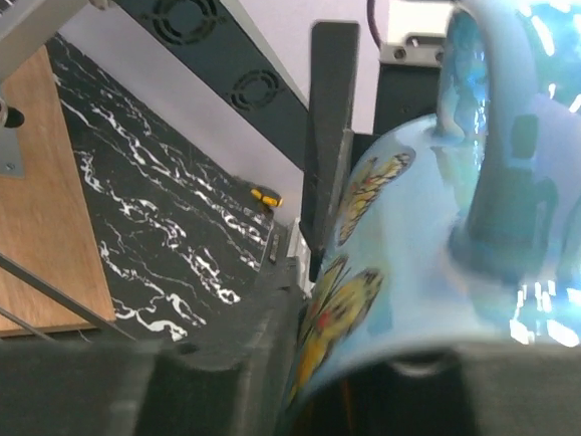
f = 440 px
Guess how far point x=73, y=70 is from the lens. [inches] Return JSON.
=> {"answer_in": 27.0}
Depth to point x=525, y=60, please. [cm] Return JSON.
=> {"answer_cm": 6.2}
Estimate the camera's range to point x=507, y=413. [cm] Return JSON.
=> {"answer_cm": 3.1}
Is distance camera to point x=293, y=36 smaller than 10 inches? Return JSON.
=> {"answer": false}
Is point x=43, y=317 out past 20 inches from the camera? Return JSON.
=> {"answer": false}
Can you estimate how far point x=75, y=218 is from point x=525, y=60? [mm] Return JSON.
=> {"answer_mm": 514}
